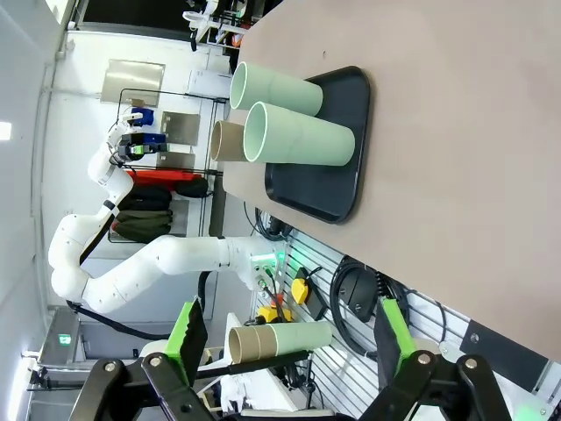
Compare the depth of the mint cups at [299, 135] and the spot at [95, 91]. Which is farther? The spot at [95, 91].
What depth would a depth sensor at the camera report for the spot at [333, 175]? Roughly is fine. About 54 cm.
From the camera, how far is the tray at [351, 96]? Roughly is fine. About 49 cm.
For this image, determine the depth of the spot at [349, 167]. Roughly is fine. About 50 cm.
So which is further, the spot at [352, 239] or the spot at [522, 236]? The spot at [352, 239].
